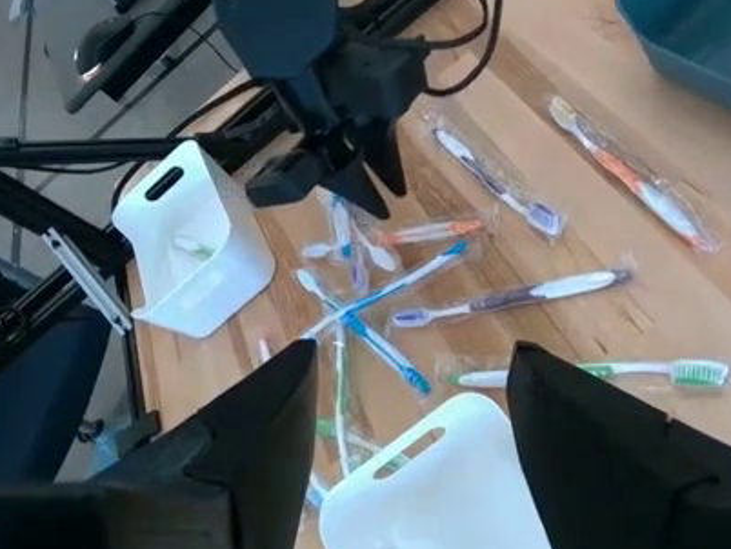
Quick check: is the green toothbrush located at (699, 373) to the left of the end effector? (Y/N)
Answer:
N.
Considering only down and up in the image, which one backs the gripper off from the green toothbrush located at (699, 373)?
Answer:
Up.
